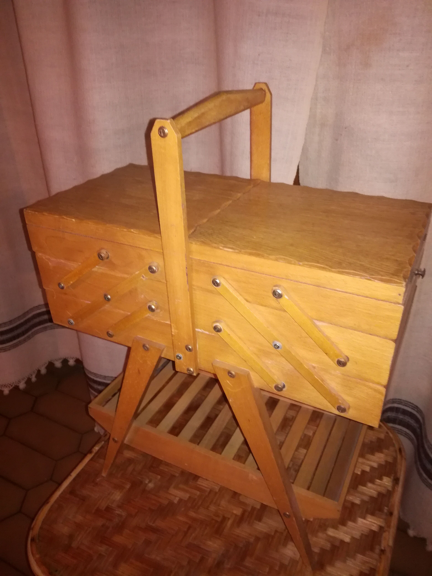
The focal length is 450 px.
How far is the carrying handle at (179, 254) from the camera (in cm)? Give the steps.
Edges: (194, 104), (194, 374)
Actual span ≈ 32.9 cm
Span in pixels = 374 − 104 = 270 px
Distance from the camera = focal length × actual span ÷ span in pixels = 450 × 32.9 ÷ 270 = 54.8 cm
